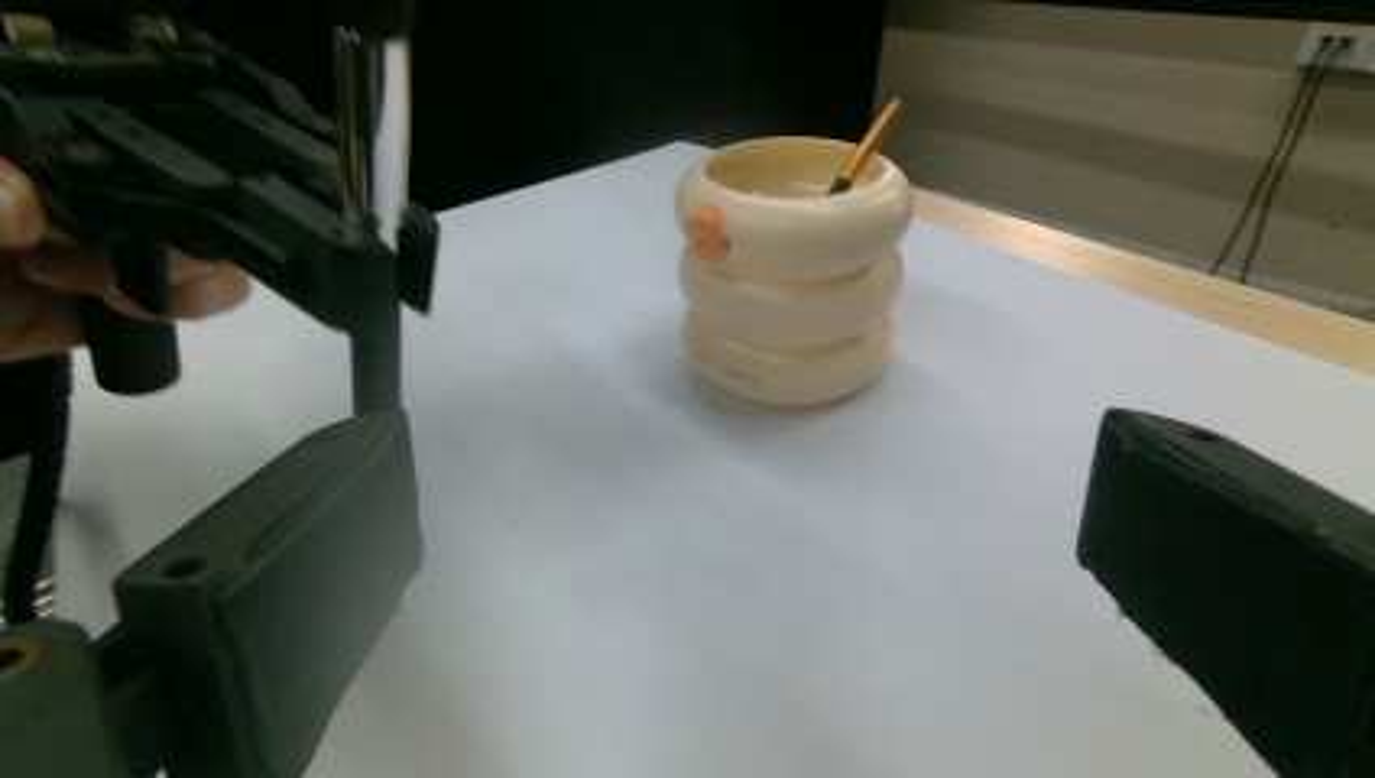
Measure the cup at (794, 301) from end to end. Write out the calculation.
Physical size ≈ 12.9 cm
Endpoints: (794, 137), (794, 403)
Size in pixels = 403 - 137 = 266 px
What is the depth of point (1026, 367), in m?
0.341
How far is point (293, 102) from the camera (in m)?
0.206
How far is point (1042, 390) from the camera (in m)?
0.326
